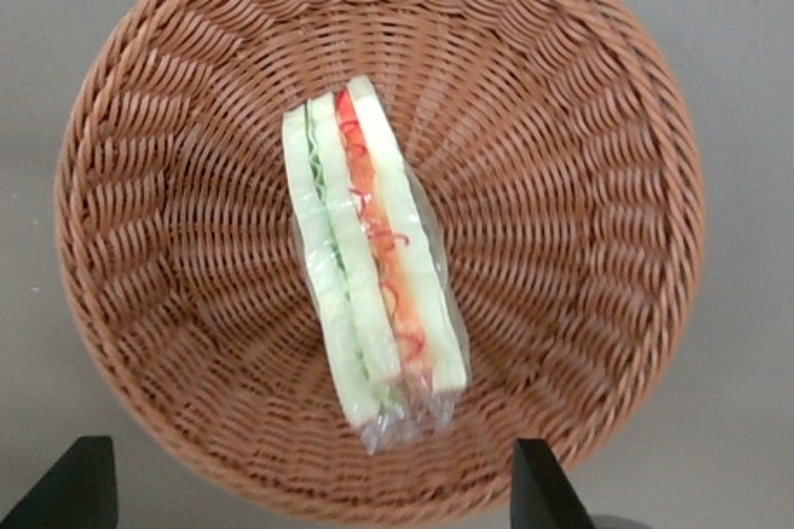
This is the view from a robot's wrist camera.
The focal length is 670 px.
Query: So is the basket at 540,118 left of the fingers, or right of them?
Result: right
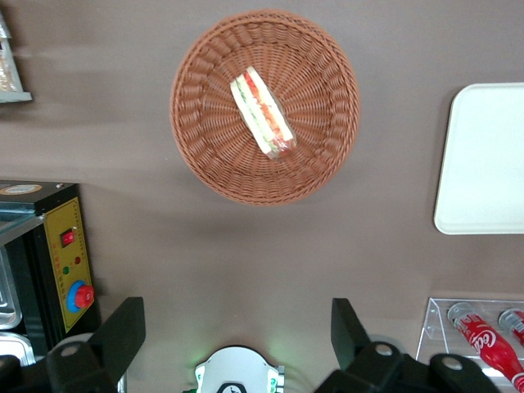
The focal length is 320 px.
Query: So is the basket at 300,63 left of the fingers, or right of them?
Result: right
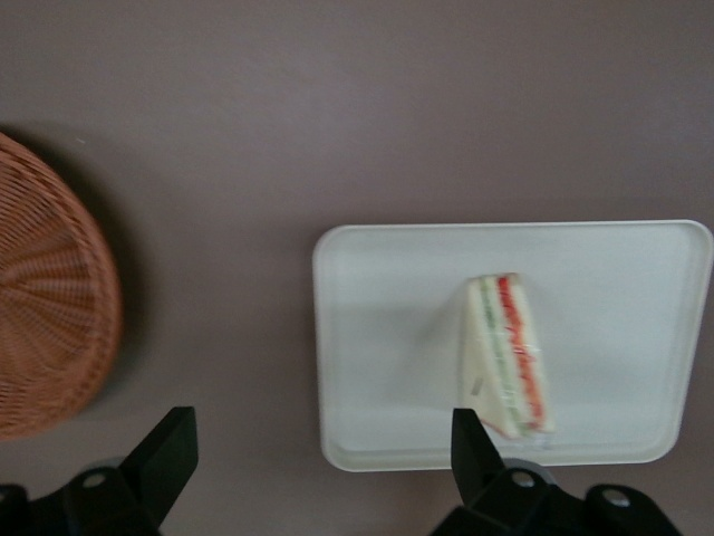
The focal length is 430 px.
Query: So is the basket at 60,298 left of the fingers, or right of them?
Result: left
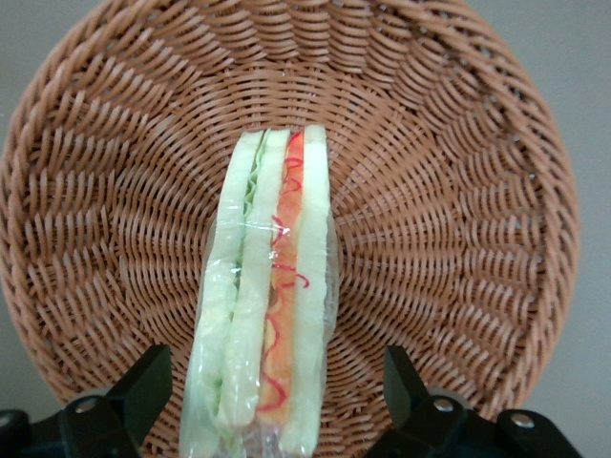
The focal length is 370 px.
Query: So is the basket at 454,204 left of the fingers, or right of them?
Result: right
